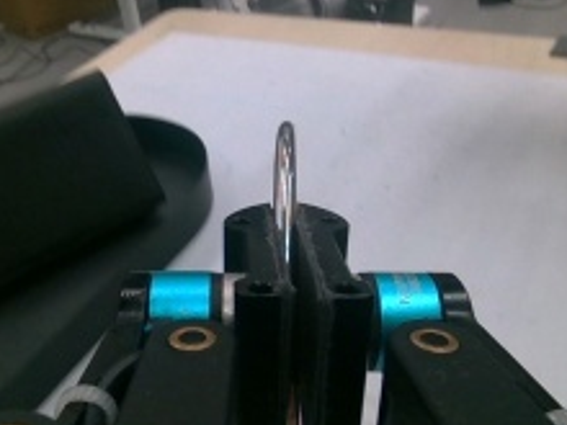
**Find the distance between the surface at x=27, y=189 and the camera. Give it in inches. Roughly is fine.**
12 inches

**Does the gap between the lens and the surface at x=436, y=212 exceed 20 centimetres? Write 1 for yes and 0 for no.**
1

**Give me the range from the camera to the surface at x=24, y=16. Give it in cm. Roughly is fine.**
237 centimetres

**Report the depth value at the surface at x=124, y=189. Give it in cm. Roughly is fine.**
34 centimetres

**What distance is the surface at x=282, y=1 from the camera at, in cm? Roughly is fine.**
198 centimetres

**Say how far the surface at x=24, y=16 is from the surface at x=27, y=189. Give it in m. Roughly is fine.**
2.42 metres

